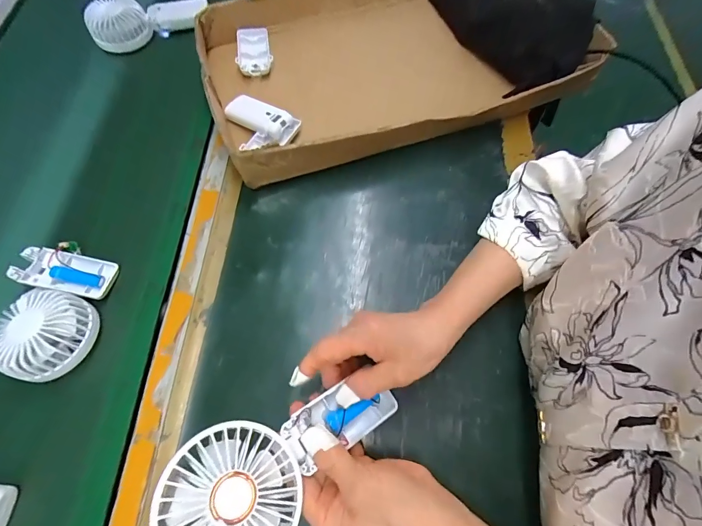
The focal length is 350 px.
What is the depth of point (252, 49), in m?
0.513
